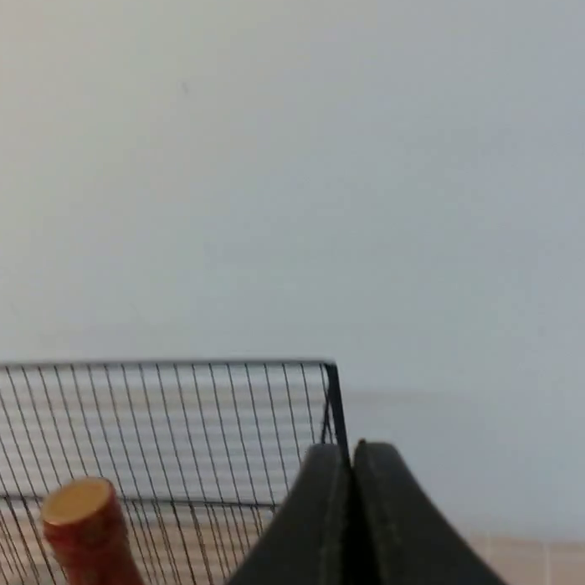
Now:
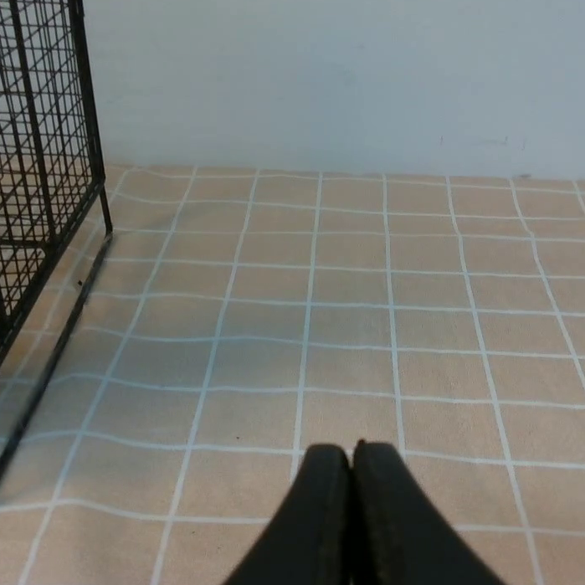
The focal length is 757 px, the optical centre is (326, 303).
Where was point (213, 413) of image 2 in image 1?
out of view
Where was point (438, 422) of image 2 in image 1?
out of view
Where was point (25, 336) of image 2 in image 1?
out of view
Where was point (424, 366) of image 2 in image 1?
out of view
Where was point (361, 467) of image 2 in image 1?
on the gripper
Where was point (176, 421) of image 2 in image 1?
out of view
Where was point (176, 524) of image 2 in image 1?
out of view
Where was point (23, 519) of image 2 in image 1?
out of view
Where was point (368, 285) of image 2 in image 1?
out of view
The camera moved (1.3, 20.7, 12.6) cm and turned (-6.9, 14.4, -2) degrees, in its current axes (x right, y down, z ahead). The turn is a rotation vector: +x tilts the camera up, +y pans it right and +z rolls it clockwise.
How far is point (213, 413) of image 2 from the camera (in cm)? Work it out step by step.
Same point in image 1: out of view, so can't triangulate
Depth ≈ 37.4 cm
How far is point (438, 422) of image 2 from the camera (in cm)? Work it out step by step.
Same point in image 1: out of view, so can't triangulate
Depth ≈ 37.4 cm
